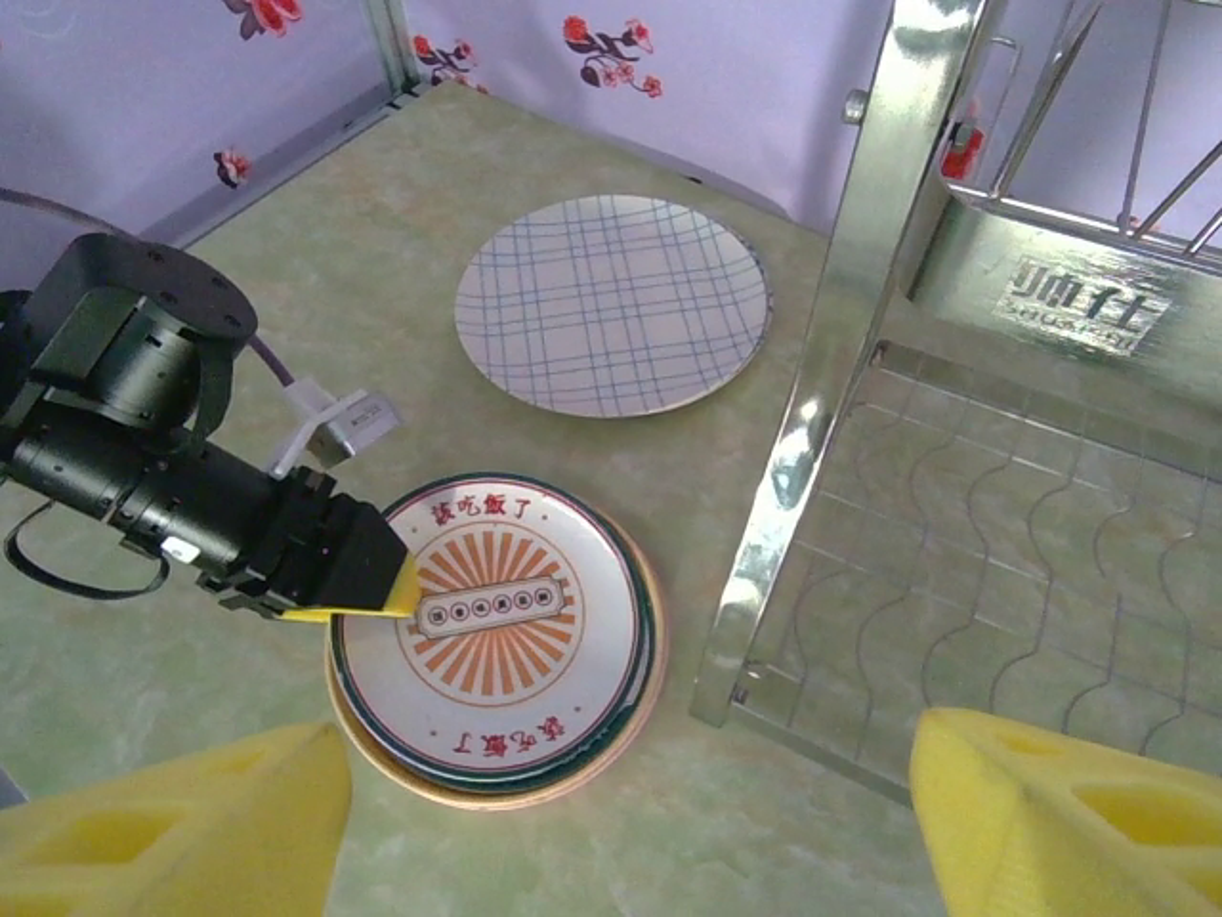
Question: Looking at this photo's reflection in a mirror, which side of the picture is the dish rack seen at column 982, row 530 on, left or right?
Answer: Left

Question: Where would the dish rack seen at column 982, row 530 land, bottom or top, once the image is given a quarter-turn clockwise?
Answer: Bottom

